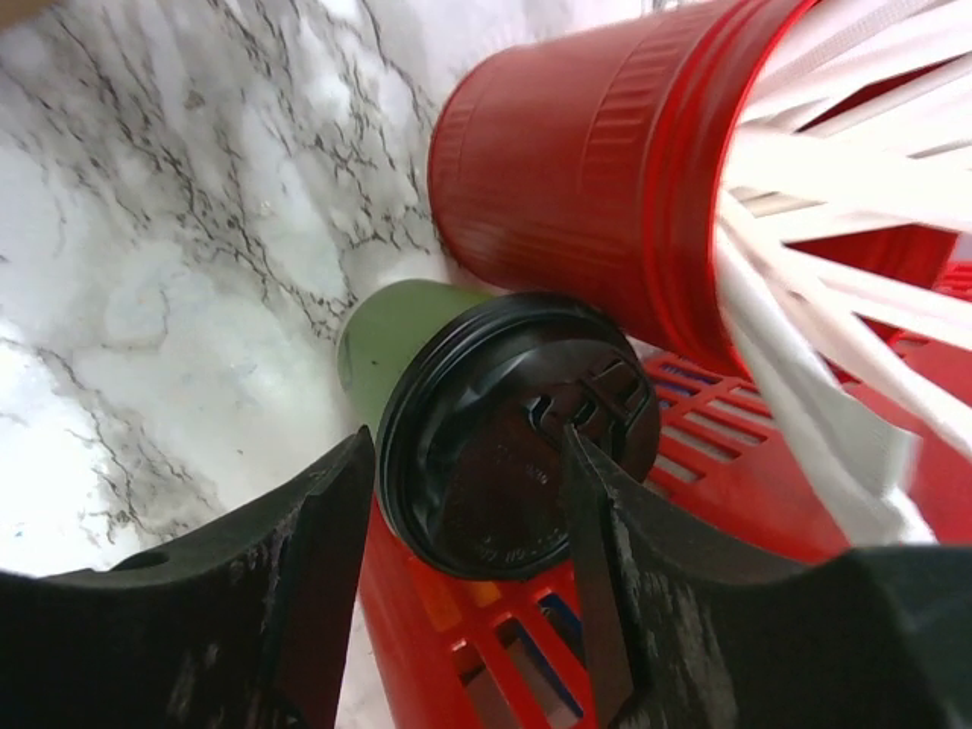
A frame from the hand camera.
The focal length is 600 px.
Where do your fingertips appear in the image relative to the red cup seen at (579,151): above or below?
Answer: The fingertips appear below the red cup seen at (579,151) in the image.
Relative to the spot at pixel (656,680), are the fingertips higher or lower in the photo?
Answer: In the photo, the fingertips appear higher than the spot at pixel (656,680).
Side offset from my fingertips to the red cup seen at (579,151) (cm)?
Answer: It comes to 3.1 centimetres right.
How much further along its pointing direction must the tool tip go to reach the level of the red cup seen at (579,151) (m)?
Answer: 0.070 metres forward.
